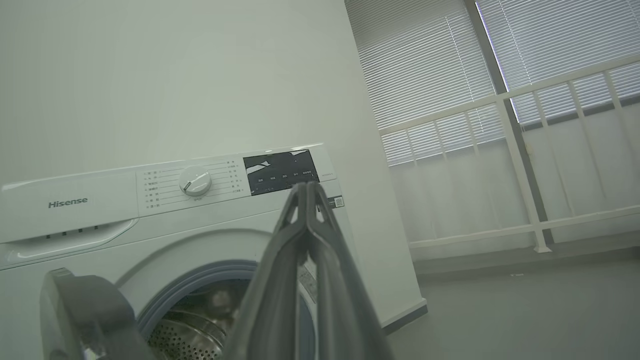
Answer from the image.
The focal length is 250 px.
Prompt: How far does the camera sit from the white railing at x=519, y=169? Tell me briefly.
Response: Around 1.33 m.

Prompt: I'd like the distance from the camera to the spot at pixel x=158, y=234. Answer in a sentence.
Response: The camera is 0.42 m from the spot at pixel x=158, y=234.

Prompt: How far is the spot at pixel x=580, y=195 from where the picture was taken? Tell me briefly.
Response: Approximately 1.25 m.

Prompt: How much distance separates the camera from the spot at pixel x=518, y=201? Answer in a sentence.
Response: I'd estimate 1.36 m.

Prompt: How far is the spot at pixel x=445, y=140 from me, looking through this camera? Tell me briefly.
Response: Approximately 1.51 m.

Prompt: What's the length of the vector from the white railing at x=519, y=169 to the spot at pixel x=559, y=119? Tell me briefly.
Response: roughly 0.34 m

